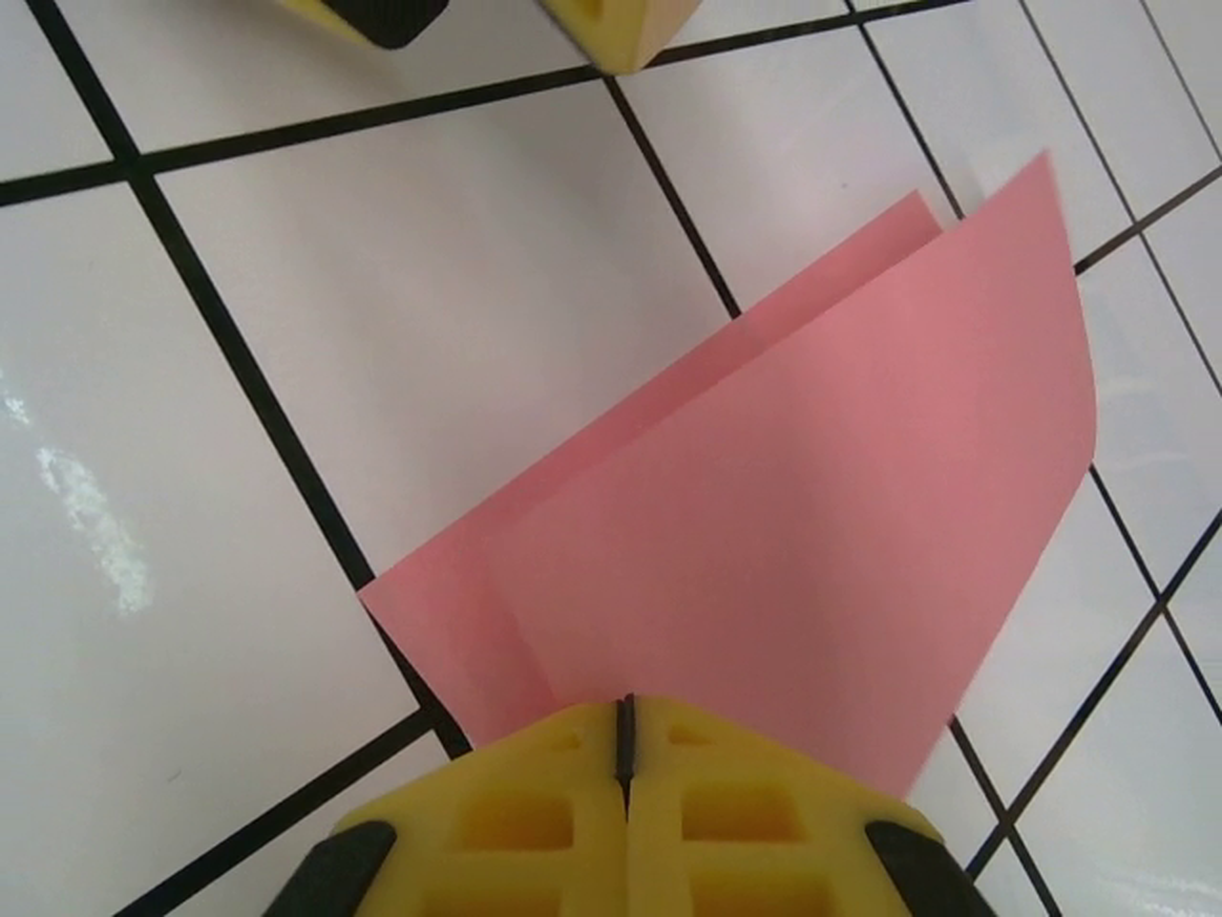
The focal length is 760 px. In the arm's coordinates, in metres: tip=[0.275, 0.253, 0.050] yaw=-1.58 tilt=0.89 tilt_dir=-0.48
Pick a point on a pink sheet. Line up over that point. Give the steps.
Pink sheet: at (791, 543)
Where the gripper would land: (512, 734)
Offset right in the image ~ 0.063 m
Offset up in the image ~ 0.037 m
Image right, in the arm's axes = (cos(yaw), sin(yaw)) = (cos(-1.58), sin(-1.58)) = (-0.009, -1.000)
Image up, in the arm's axes = (-sin(yaw), cos(yaw)) = (1.000, -0.009)
Move = offset right * image right + offset up * image up = 0.063 * (-0.009, -1.000) + 0.037 * (1.000, -0.009) = (0.036, -0.063) m
Goal = tip + move = (0.275, 0.253) + (0.036, -0.063) = (0.311, 0.190) m
Distance to move = sqrt(0.036**2 + (-0.063)**2) = 0.073 m
Lined up before moving (within 0.02 m)? 0.073 >= 0.02, so no
